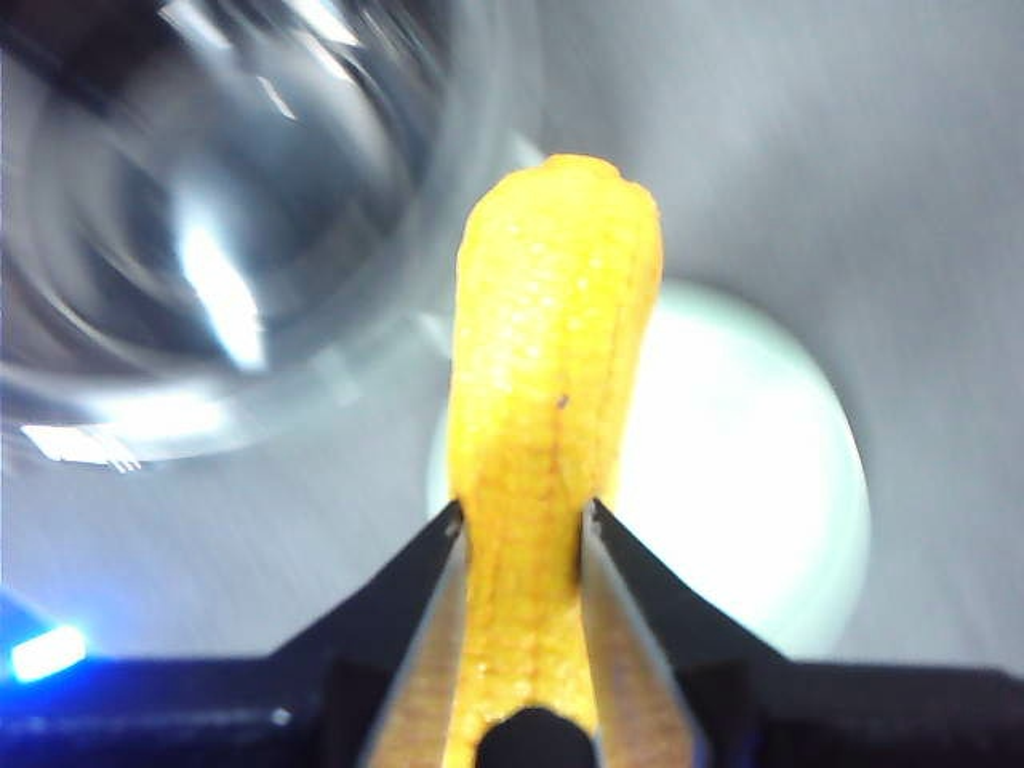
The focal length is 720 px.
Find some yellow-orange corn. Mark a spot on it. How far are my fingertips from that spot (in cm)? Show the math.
Where the fingertips would meet: at (524, 521), depth ≈ 13.4 cm
Yellow-orange corn: at (560, 255), depth ≈ 12.3 cm
Forward = object depth - fingertip depth = 12.3 - 13.4 = -1.1 cm
Right of the fingertips ≈ 0.6 cm
Down from the fingertips ≈ -4.8 cm
Total distance = sqrt(forward^2 + right^2 + down^2) = sqrt((-1.1)^2 + 0.6^2 + (-4.8)^2) = 5.0 cm
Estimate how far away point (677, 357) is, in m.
0.354
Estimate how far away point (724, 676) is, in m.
0.066
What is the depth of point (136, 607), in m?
0.354
